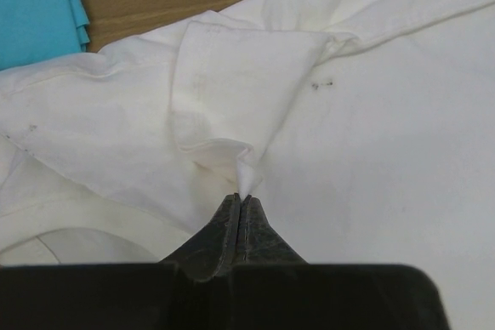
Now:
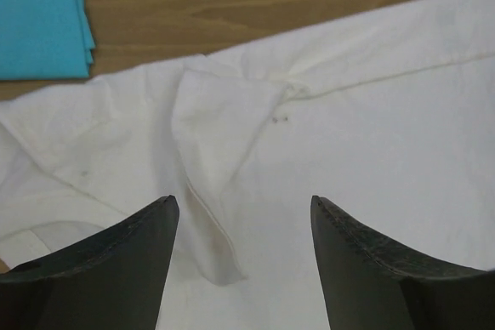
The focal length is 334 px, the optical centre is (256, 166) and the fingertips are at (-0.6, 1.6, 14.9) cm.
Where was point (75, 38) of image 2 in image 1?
[63, 15]
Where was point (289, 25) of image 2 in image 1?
out of view
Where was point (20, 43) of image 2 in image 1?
[7, 29]
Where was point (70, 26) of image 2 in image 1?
[56, 2]
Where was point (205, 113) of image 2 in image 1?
[216, 78]
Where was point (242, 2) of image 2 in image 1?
out of view
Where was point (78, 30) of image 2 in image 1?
[66, 4]
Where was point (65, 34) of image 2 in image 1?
[53, 11]
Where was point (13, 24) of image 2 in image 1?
out of view
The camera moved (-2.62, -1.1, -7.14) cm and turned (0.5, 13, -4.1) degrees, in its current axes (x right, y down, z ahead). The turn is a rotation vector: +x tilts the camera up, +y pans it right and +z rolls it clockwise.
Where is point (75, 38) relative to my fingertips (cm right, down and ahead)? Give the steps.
In image 1: (63, 15)
Lens distortion: small
With the camera's turn undone = (63, 15) rotated by (-0.5, -13, 4.1) degrees = (-40, -27)
Parallax in x = -40 - 75 = -115 px
Pixels from centre = -40 - 256 = -296 px
Depth = (focal length * move right - pixels from centre * move ahead) / parallax = (334 * (-2.62) - (-296) * (-7.14)) / (-115) = (-875.08 - 2113.44) / (-115) = -2988.52 / (-115) = 26.0 cm
Right of the camera ≈ -14.3 cm
Down from the camera ≈ -10.0 cm
From the fingertips = (right, down, depth) - fingertips = (-14.3, -10.0, 26.0) - (-0.6, 1.6, 14.9) = (-13.7, -11.6, 11.1) cm
Between the fingers? no
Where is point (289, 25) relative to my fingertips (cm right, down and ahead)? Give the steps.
In image 1: out of view, so can't triangulate
Depth by eye ≈ 32.3 cm
Right of the camera = (x - centre x) * depth / focal length = (289 - 256) * 32.3 / 334 = 3.2 cm
Down from the camera = (y - centre y) * depth / focal length = (25 - 166) * 32.3 / 334 = -13.6 cm
From the fingertips = (right, down, depth) - fingertips = (3.2, -13.6, 32.3) - (-0.6, 1.6, 14.9) = (3.8, -15.2, 17.4) cm
Between the fingers? no
